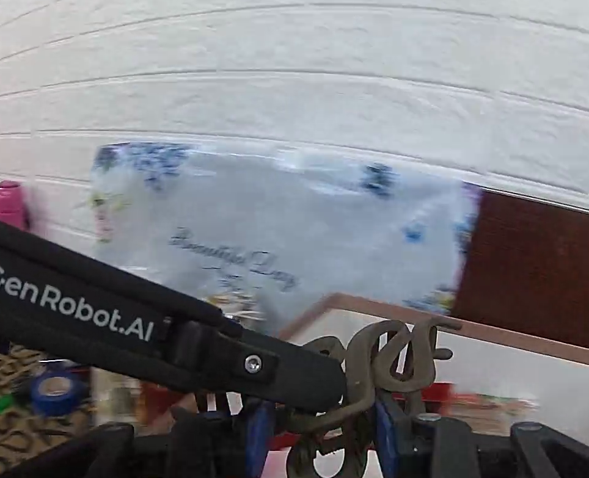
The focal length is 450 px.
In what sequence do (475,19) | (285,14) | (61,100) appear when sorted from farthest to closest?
(61,100) → (285,14) → (475,19)

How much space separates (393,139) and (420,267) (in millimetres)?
124

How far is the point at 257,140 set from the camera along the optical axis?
1.579ft

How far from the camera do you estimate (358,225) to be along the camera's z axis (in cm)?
41.3

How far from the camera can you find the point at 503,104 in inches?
14.46

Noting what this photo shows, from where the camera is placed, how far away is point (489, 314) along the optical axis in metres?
0.365

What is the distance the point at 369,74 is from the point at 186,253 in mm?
282

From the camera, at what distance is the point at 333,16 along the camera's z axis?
1.391 feet

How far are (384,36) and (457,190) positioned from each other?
0.168 metres

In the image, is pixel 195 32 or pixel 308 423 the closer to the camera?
pixel 308 423

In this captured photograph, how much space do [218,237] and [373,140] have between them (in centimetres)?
19.5

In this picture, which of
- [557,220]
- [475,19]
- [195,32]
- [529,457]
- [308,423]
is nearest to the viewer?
[529,457]

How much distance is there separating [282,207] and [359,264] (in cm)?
9.5

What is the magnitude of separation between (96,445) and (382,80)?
1.337 feet

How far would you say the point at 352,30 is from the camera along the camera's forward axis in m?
0.418

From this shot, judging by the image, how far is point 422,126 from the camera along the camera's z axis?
404 millimetres

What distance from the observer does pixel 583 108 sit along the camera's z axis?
0.333m

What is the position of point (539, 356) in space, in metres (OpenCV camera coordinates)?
(0.207, 0.095, 0.335)

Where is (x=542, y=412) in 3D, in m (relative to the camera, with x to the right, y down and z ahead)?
(0.217, 0.148, 0.334)

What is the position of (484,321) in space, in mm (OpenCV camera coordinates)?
(165, 69, 366)

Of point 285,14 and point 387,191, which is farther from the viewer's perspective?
point 285,14

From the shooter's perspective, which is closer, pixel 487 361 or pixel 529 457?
pixel 529 457

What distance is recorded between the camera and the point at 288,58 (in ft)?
1.483
